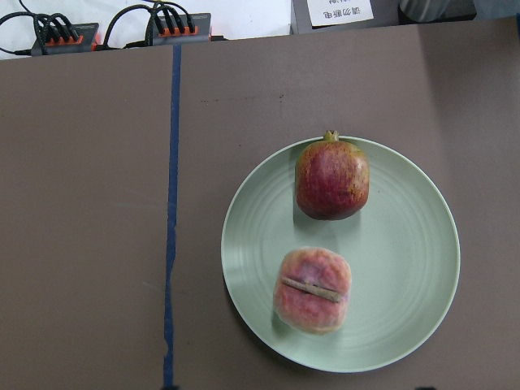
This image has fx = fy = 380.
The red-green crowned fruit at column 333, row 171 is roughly 0.066m across.
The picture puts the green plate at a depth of 0.381m.
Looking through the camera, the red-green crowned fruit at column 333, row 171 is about 0.334m away.
